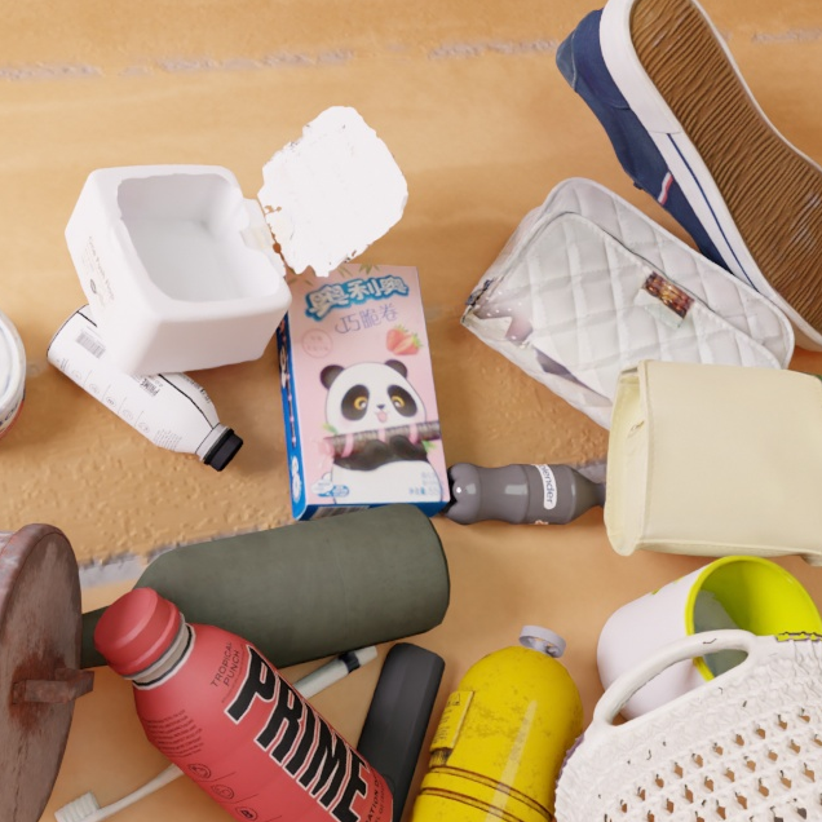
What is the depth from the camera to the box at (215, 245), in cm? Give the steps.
Opposite edges: (79, 284), (408, 196)
True size across the view ≈ 18.9 cm
Size in the image = √((408 - 79)² + (284 - 196)²) = 341 px
Focal length ≈ 1190 px
Distance from the camera = focal length · true size / size in the image = 1190 · 18.9 / 341 = 66.0 cm
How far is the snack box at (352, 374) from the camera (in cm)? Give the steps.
Opposite edges: (350, 262), (373, 507)
True size across the view ≈ 14.5 cm
Size in the image = √((373 - 350)² + (507 - 262)²) = 246 px
Distance from the camera = focal length · true size / size in the image = 1190 · 14.5 / 246 = 70.1 cm
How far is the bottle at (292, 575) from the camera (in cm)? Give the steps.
Opposite edges: (134, 587), (433, 526)
True size across the view ≈ 15.7 cm
Size in the image = √((433 - 134)² + (587 - 526)²) = 305 px
Distance from the camera = focal length · true size / size in the image = 1190 · 15.7 / 305 = 61.3 cm
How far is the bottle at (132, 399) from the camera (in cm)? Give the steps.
Opposite edges: (59, 328), (233, 458)
True size across the view ≈ 12.0 cm
Size in the image = √((233 - 59)² + (458 - 328)²) = 217 px
Distance from the camera = focal length · true size / size in the image = 1190 · 12.0 / 217 = 65.8 cm
